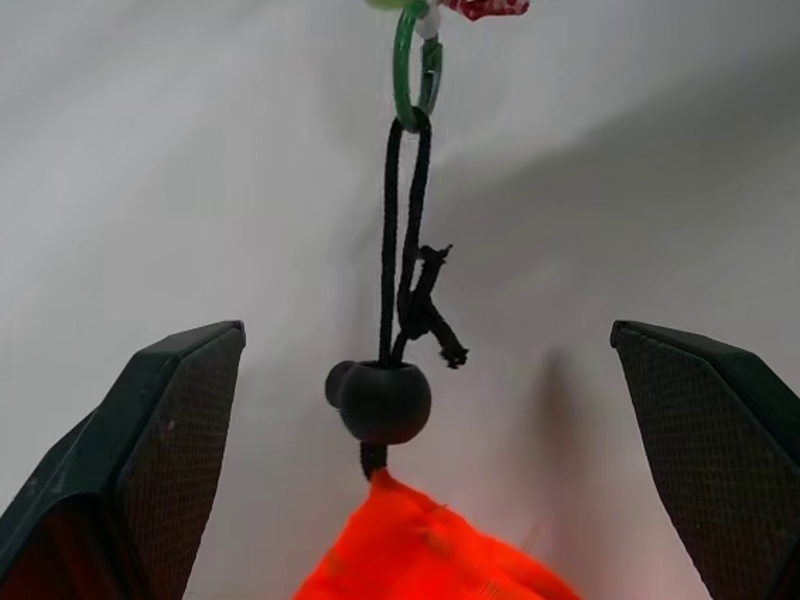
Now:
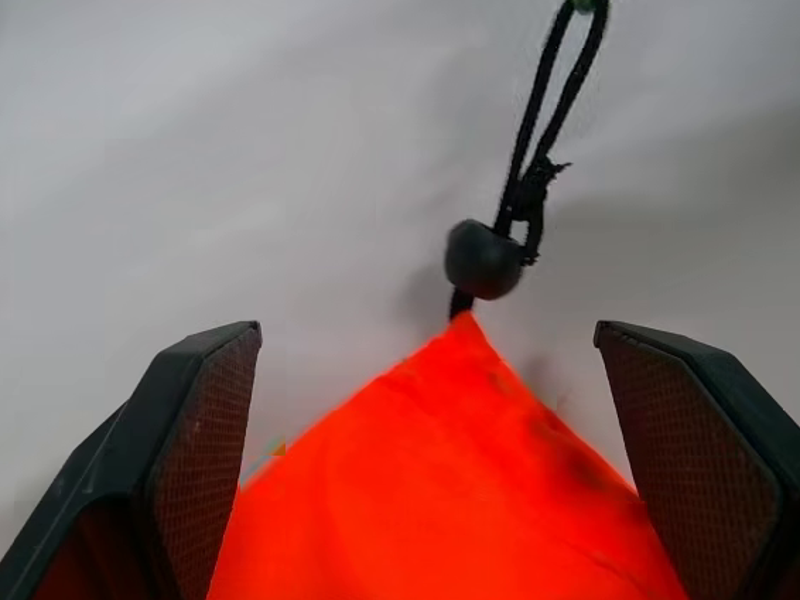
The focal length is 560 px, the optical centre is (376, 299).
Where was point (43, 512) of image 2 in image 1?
on the gripper
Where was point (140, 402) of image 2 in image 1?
on the gripper
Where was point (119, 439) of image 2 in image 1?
on the gripper
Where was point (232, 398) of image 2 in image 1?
on the gripper
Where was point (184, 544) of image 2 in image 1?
on the gripper
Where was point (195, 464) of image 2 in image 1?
on the gripper
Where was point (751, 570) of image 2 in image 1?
on the gripper
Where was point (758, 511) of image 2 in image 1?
on the gripper
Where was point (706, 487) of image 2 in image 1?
on the gripper
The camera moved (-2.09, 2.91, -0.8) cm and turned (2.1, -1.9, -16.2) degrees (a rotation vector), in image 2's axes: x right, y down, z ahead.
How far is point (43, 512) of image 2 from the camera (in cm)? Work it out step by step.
In image 1: it moves with the camera, so can't triangulate
Depth by eye: about 5.7 cm
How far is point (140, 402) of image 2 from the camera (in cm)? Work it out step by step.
In image 1: it moves with the camera, so can't triangulate
Depth by eye: about 6.7 cm
